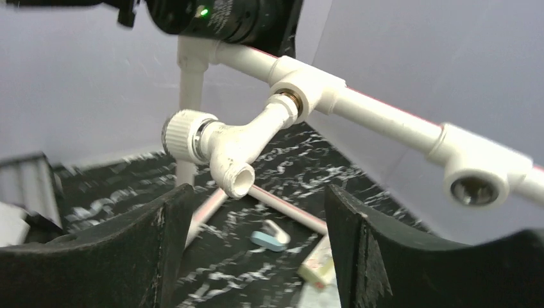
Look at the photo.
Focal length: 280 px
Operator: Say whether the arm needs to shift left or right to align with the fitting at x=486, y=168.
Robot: Right.
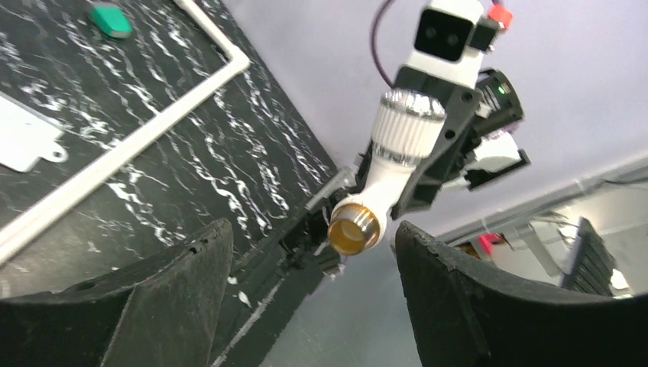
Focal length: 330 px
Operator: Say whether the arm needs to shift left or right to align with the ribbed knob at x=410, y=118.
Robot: Right.
